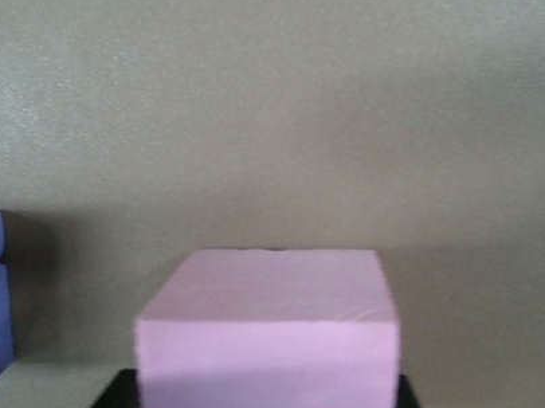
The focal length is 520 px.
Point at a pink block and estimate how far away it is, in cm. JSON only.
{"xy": [269, 348], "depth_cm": 12.0}
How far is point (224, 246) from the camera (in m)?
0.18
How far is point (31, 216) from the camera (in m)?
0.18
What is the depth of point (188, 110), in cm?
17.0
